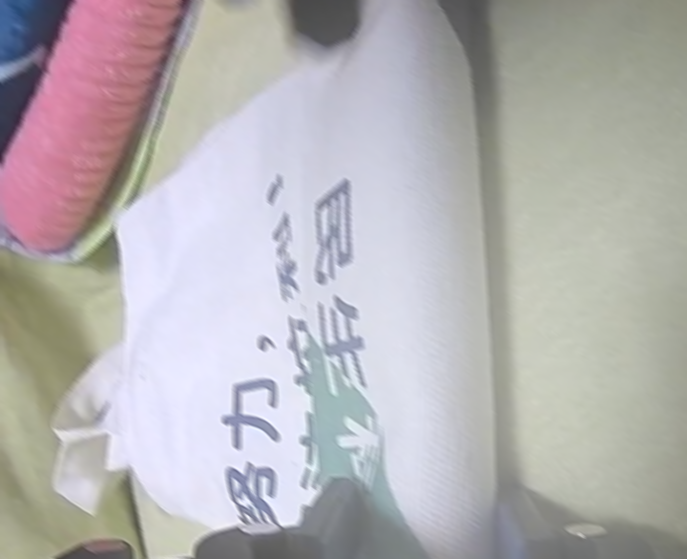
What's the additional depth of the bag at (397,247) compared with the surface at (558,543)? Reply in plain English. Close to 52 mm.
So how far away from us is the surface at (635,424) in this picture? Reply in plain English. The surface at (635,424) sits about 131 mm away.
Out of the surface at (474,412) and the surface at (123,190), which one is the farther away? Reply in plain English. The surface at (123,190) is further away.
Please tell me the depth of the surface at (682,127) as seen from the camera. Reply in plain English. 132 mm from the camera.
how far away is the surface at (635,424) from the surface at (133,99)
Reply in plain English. 509 mm or so.
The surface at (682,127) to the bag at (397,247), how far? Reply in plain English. It comes to 67 mm.
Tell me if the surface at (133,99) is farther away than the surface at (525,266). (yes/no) Yes.
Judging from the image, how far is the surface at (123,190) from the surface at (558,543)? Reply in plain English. Approximately 570 mm.
